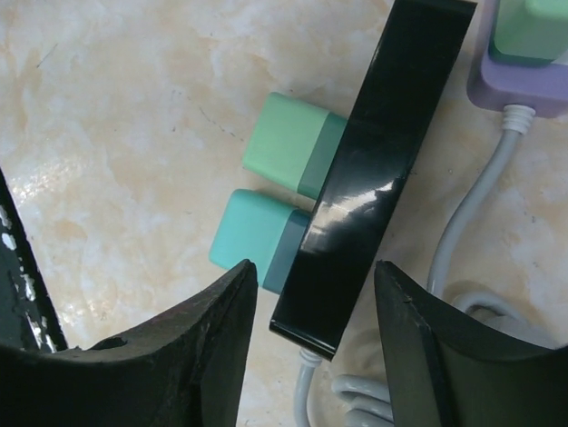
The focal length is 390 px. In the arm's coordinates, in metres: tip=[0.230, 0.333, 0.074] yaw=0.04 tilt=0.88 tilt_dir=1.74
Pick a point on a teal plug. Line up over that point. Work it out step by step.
Teal plug: pixel (261, 227)
Spot straight below the gripper: (322, 261)
Gap right in the picture ≈ -0.033 m
Gap up in the picture ≈ 0.012 m
Picture right, in the arm's axes = (cos(yaw), sin(yaw)) = (cos(0.04), sin(0.04)) = (0.999, 0.040)
Picture up, in the arm's axes = (-sin(yaw), cos(yaw)) = (-0.040, 0.999)
Move = gap right × picture right + gap up × picture up = -0.033 × (0.999, 0.040) + 0.012 × (-0.040, 0.999) = (-0.033, 0.011) m
Goal = tip + move = (0.230, 0.333) + (-0.033, 0.011) = (0.197, 0.344) m
Distance to move = √((-0.033)² + 0.011²) = 0.035 m
Lined up before moving (within 0.02 m)? 0.035 ≥ 0.02, so no
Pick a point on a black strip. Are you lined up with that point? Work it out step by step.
Black strip: pixel (430, 17)
Spot straight below the gripper: (322, 261)
Gap right in the picture ≈ 0.042 m
Gap up in the picture ≈ 0.095 m
Picture right, in the arm's axes = (cos(yaw), sin(yaw)) = (cos(0.04), sin(0.04)) = (0.999, 0.040)
Picture up, in the arm's axes = (-sin(yaw), cos(yaw)) = (-0.040, 0.999)
Move = gap right × picture right + gap up × picture up = 0.042 × (0.999, 0.040) + 0.095 × (-0.040, 0.999) = (0.038, 0.097) m
Goal = tip + move = (0.230, 0.333) + (0.038, 0.097) = (0.268, 0.430) m
Distance to move = √(0.038² + 0.097²) = 0.104 m
Lined up (within 0.02 m)? 0.104 ≥ 0.02, so no
